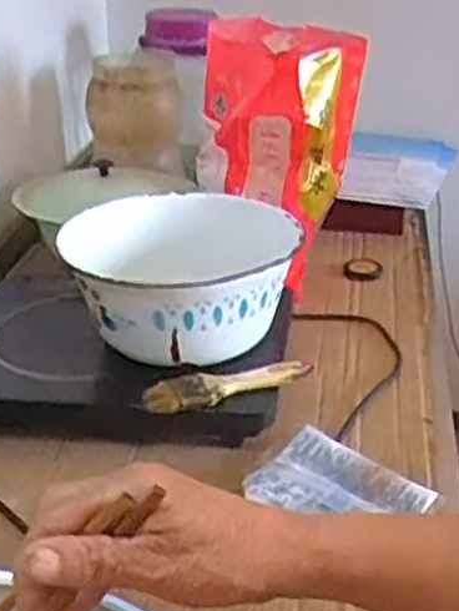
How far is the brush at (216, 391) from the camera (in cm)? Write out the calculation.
Opposite edges: (142, 401), (312, 368)
True size across the view ≈ 17.1 cm
Size in pixels = sqrt((312 - 142)^2 + (401 - 368)^2) = 173 px
Focal length ≈ 900 px
Depth = focal length * true size / size in pixels = 900 * 17.1 / 173 = 89.0 cm
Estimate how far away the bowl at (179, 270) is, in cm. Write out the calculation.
Opposite edges: (55, 239), (304, 239)
True size across the view ≈ 27.2 cm
Size in pixels = 304 - 55 = 249 px
Depth = focal length * true size / size in pixels = 900 * 27.2 / 249 = 98.3 cm
